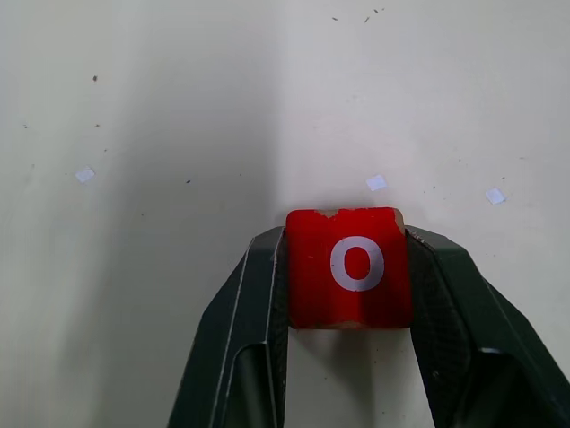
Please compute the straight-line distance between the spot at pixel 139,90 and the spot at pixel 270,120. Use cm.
5.5 centimetres
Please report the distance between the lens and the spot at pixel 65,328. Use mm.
107 millimetres
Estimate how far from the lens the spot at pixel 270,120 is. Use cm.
13.4 centimetres
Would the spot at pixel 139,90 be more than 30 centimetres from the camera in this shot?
no
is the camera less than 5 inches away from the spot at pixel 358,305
yes
